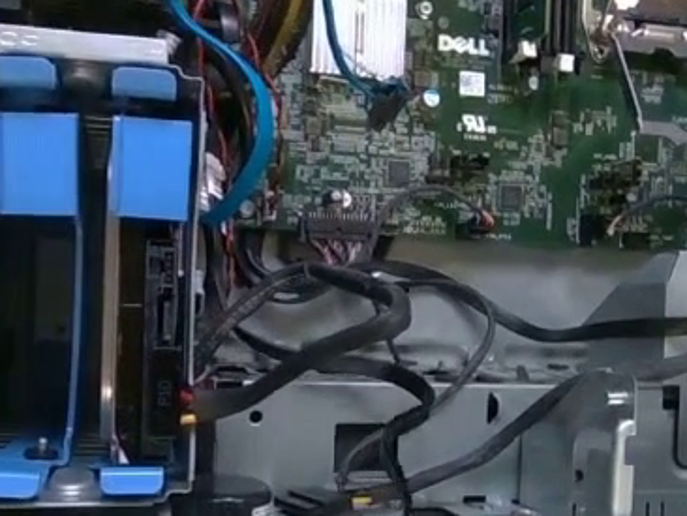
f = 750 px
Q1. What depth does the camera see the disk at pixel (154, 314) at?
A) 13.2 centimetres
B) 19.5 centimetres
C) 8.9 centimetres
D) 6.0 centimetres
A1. B

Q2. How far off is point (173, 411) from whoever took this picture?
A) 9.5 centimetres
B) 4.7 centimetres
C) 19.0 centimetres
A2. C

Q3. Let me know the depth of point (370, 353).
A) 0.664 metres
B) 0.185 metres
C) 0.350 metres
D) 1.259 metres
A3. C

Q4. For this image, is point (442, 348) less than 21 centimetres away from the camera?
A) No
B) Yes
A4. A

